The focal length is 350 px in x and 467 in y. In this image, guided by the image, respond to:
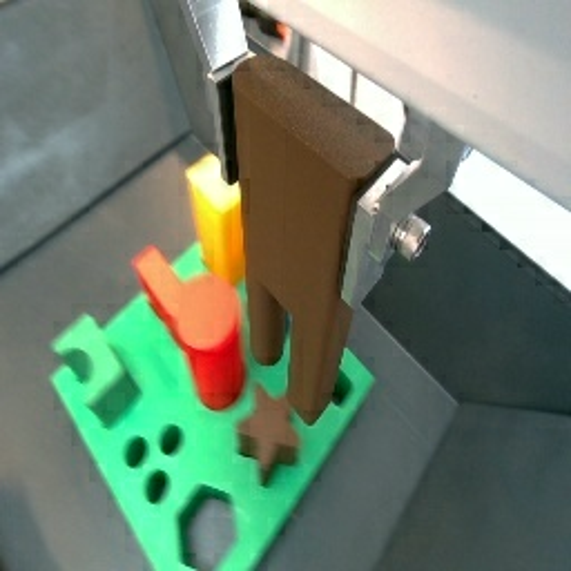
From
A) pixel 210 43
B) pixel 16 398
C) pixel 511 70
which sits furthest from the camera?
pixel 16 398

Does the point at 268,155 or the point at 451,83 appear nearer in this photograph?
the point at 451,83

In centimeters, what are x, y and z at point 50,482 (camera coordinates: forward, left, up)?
(34.8, 23.1, -15.0)

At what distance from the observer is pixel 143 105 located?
0.534 metres

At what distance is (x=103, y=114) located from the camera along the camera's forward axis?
1.651 ft

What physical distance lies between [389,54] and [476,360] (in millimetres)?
362

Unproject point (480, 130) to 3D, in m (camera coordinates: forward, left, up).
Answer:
(0.067, -0.039, 0.023)

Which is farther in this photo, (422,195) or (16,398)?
(16,398)

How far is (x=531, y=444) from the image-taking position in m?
0.317

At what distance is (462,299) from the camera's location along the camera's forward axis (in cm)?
35.6

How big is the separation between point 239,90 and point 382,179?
0.193ft

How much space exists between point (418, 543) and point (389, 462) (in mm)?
64

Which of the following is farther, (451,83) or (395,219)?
(395,219)

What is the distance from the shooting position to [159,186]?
0.523 meters

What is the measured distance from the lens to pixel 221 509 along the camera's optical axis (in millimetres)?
342

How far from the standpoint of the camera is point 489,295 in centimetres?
33.5

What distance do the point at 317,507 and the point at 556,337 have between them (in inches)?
9.85

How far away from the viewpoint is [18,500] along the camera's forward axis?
34.0 centimetres

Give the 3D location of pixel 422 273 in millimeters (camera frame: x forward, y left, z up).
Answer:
(378, -157, 10)

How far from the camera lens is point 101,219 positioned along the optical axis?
492 mm

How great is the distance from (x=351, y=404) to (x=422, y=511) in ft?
0.338

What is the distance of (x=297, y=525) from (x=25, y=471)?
11.00 inches

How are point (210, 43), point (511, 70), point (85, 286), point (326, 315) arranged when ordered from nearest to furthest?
point (511, 70) < point (210, 43) < point (326, 315) < point (85, 286)
